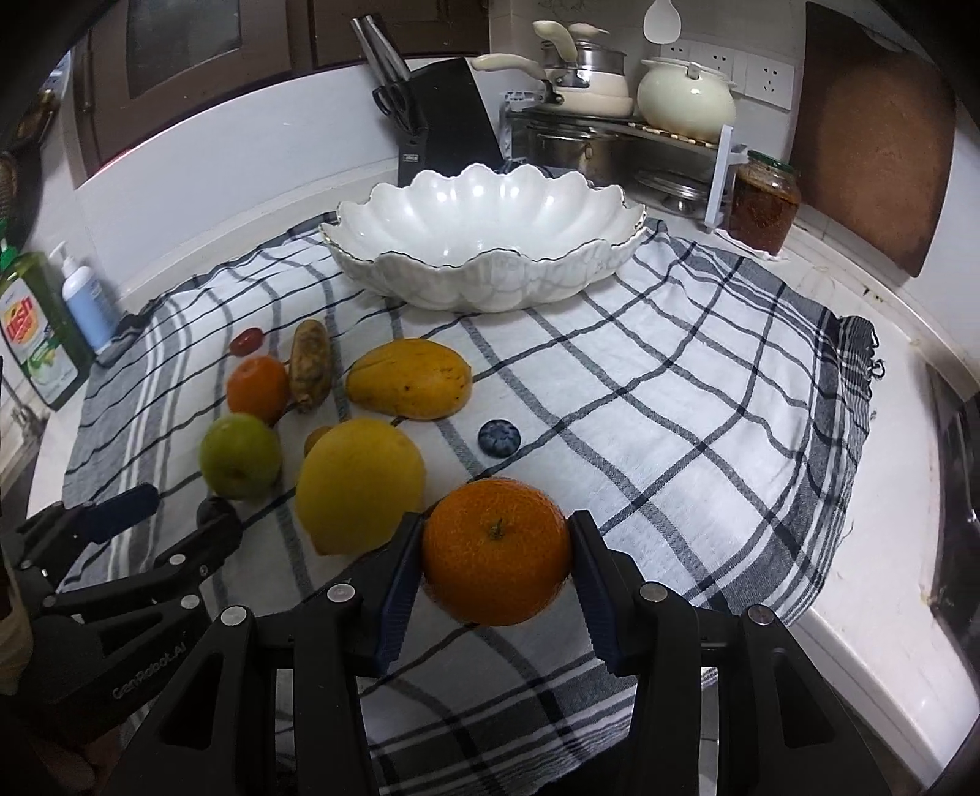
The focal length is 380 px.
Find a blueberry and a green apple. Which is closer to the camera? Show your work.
Blueberry: at (498, 438), depth ≈ 19.2 cm
Green apple: at (239, 454), depth ≈ 15.8 cm
Comparison: 15.8 < 19.2
Answer: green apple
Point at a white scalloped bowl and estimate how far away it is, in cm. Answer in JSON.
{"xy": [481, 239], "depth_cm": 37.5}
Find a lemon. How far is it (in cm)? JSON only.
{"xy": [362, 474], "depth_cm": 14.0}
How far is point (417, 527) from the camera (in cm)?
10.4
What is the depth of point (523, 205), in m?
0.384
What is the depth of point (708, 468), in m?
0.188
